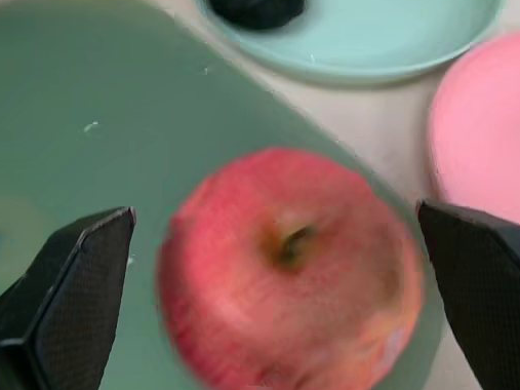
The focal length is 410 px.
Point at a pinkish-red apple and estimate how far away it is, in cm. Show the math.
Position in the image: (291, 271)
Edge pixels: (194, 192), (381, 378)
Apparent size = √((381 − 194)² + (378 − 192)²) = 264 px
Real size ≈ 7.4 cm
Depth = focal length × real size / apparent size = 410 × 7.4 / 264 = 11.5 cm
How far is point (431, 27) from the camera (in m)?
0.24
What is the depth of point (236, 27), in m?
0.25
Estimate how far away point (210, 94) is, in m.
0.23
